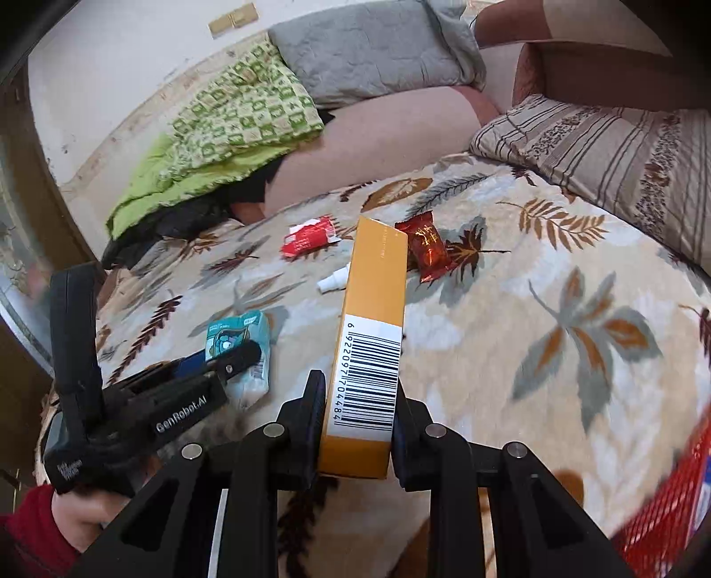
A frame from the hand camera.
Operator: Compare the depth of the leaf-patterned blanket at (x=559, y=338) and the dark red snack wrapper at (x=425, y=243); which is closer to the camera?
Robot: the leaf-patterned blanket
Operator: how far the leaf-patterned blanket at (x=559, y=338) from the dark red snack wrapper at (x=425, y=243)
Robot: 0.159 metres
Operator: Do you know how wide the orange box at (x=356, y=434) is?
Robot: 0.023 metres
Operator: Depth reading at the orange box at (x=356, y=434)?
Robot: 0.084 metres
